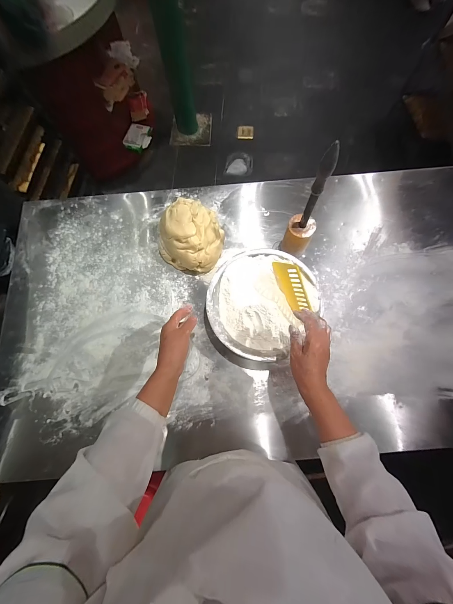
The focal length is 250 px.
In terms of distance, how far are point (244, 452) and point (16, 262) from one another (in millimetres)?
838

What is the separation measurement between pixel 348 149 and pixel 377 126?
8.93 inches

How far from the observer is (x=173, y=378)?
1.435 ft

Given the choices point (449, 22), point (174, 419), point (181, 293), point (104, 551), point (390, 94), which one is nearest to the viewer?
point (104, 551)

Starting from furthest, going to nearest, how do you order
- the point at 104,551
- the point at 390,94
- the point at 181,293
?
the point at 390,94 → the point at 181,293 → the point at 104,551

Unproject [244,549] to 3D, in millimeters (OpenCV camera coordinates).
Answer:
(15, 203, 203)

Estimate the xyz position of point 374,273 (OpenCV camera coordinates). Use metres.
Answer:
(0.427, -0.082, 0.715)

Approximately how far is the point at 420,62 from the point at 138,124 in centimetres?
193.7

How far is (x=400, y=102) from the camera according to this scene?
175.5 cm

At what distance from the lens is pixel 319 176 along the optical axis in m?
0.472

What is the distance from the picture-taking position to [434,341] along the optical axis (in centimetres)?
66.5

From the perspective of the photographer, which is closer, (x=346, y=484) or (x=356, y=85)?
(x=346, y=484)

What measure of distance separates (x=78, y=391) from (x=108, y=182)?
1.482 metres

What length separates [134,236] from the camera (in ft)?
2.497

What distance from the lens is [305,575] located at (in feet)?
0.661

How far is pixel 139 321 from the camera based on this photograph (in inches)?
27.17

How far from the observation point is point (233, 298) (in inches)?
25.15

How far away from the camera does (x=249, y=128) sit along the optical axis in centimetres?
189.3

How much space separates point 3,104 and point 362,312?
161.1 cm

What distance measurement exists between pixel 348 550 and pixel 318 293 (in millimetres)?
471

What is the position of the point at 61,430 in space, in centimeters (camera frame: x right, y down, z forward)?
(-41.5, 32.3, 62.2)

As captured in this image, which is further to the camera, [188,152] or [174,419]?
[188,152]

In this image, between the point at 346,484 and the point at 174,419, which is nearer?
the point at 346,484
